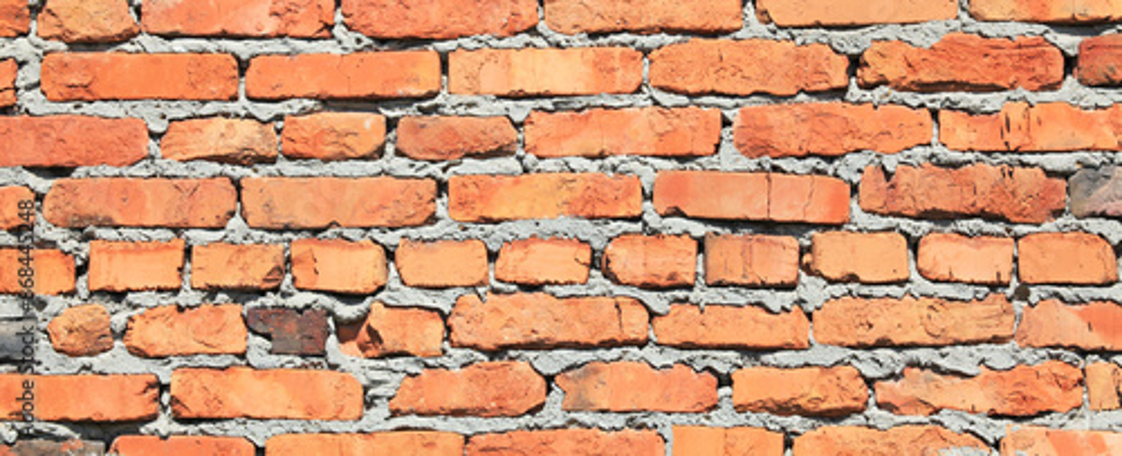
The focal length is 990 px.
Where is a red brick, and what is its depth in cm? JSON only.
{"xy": [986, 391], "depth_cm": 121.0}
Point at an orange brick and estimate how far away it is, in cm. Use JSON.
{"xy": [546, 322], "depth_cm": 121.0}
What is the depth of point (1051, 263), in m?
1.213
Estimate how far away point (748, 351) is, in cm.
121.5
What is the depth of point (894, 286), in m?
1.217
